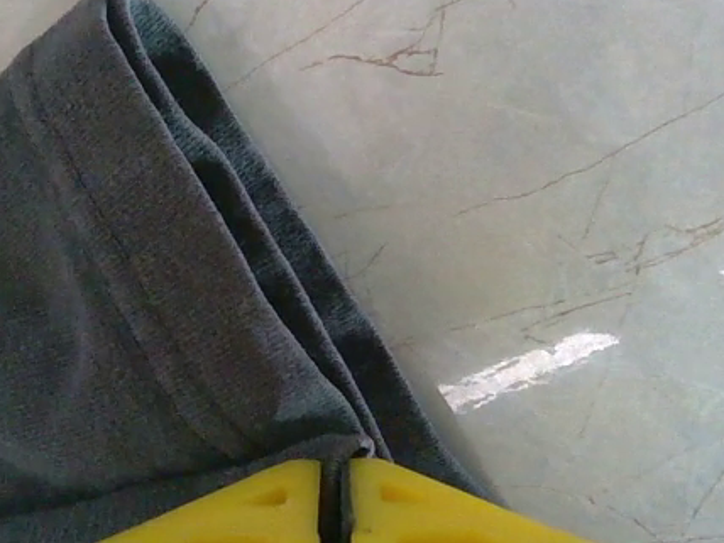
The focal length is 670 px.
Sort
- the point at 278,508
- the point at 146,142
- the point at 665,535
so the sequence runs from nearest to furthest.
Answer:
1. the point at 278,508
2. the point at 146,142
3. the point at 665,535

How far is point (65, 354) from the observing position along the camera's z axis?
11.4cm

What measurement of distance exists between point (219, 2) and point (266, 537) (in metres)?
0.08

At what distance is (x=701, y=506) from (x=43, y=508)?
125 millimetres

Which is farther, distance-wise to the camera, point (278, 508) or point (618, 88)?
point (618, 88)

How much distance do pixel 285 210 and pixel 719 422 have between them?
82 millimetres

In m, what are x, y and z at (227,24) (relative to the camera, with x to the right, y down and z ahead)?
(-0.023, -0.041, 0.108)

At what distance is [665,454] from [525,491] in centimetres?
2.6

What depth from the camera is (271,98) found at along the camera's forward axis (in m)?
0.11

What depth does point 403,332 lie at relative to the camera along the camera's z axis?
0.12 m

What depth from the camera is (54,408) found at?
0.12 metres

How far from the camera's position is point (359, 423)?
0.11 meters

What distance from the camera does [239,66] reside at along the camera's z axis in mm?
111

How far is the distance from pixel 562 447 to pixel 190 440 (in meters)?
0.07

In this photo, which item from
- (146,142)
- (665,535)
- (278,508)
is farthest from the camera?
(665,535)

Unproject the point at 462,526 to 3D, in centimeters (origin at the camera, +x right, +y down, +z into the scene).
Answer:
(1.0, 2.7, 7.2)

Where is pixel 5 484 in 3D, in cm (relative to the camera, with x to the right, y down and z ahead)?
(-7.2, 4.3, 13.2)

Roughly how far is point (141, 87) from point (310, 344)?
4.8cm

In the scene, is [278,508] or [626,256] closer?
[278,508]

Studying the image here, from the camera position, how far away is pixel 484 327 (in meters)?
0.12

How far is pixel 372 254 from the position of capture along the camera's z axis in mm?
118

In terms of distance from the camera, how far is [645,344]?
11.5 centimetres

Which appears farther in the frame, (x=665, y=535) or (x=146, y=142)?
(x=665, y=535)
